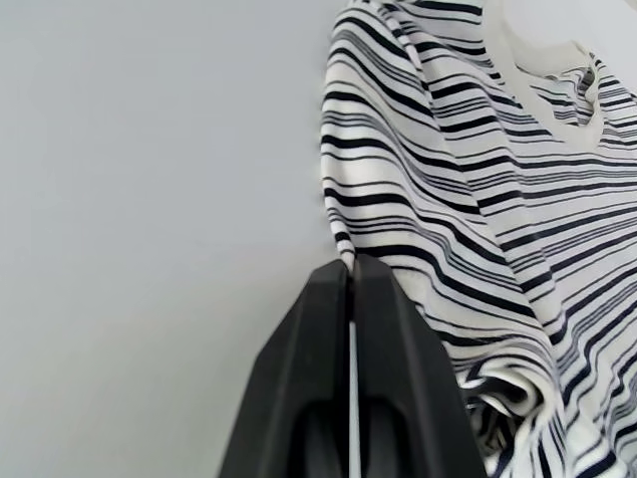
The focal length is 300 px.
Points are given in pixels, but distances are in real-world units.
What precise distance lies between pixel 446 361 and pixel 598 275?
6.37 inches

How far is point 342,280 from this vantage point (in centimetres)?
8.2

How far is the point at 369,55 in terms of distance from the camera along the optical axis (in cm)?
13.2

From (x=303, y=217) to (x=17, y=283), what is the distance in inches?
2.89

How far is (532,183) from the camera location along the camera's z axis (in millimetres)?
158

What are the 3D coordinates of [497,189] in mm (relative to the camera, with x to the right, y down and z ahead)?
(84, -23, 142)

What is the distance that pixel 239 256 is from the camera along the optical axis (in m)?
0.091

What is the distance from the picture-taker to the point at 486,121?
0.486 ft

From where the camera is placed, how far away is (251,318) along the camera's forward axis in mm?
87

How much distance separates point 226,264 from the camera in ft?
0.293

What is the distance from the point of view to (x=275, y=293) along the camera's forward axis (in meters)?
0.092

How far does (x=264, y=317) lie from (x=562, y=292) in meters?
0.147

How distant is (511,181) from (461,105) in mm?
43

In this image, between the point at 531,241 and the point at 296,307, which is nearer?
the point at 296,307

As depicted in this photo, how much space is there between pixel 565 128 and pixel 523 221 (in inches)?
3.65

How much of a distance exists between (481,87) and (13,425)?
0.684 feet

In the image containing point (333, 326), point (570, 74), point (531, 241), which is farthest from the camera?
point (570, 74)

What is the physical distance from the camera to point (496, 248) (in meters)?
0.129

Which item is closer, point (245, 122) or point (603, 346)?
point (245, 122)

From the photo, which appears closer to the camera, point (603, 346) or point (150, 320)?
point (150, 320)

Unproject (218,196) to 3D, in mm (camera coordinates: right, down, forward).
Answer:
(-31, -13, 95)

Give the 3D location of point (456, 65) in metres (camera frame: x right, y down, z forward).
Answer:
(0.068, -0.085, 0.152)

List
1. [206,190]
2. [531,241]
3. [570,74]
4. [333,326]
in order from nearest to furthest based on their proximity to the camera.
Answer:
[333,326] → [206,190] → [531,241] → [570,74]
